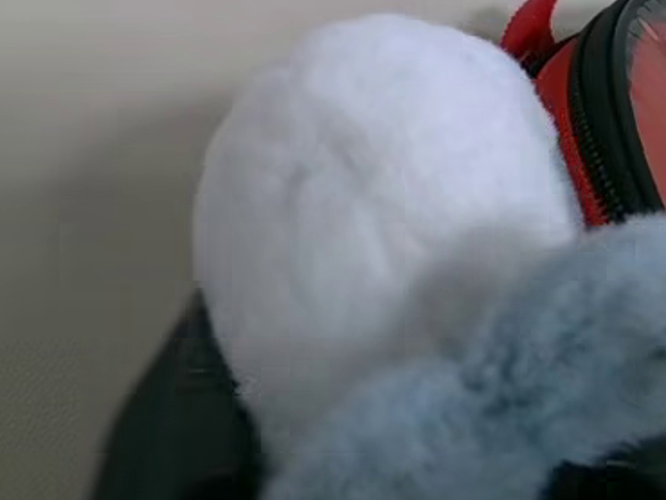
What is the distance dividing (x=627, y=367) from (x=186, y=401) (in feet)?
0.127

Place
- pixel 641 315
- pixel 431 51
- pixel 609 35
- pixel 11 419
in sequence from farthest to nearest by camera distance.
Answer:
1. pixel 609 35
2. pixel 11 419
3. pixel 431 51
4. pixel 641 315

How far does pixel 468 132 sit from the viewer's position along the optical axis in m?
0.078

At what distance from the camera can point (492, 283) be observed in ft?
0.221

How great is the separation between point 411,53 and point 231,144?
0.080 feet

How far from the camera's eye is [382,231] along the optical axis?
0.226ft

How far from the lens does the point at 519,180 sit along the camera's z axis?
0.076 m

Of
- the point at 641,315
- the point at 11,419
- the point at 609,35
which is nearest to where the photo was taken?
the point at 641,315

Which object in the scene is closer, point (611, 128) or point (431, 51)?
point (431, 51)

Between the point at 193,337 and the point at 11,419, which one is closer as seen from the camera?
the point at 193,337

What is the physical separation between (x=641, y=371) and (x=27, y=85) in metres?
0.125

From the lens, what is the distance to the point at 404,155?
7.3 centimetres

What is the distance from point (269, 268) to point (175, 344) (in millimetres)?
14

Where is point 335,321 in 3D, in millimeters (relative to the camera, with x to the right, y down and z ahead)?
(0, 6, 66)

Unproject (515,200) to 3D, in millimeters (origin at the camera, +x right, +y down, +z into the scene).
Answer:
(19, -5, 74)

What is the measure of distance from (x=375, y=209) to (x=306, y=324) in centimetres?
1.3

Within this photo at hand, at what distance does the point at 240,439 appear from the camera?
6.5 cm

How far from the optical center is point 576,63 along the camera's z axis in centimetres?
14.4

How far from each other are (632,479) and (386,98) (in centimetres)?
4.5

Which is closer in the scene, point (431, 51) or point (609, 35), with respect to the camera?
point (431, 51)

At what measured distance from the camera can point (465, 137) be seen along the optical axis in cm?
7.7

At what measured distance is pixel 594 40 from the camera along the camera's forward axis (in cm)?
14.8

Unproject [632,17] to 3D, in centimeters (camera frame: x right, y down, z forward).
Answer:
(6.8, -5.3, 16.0)
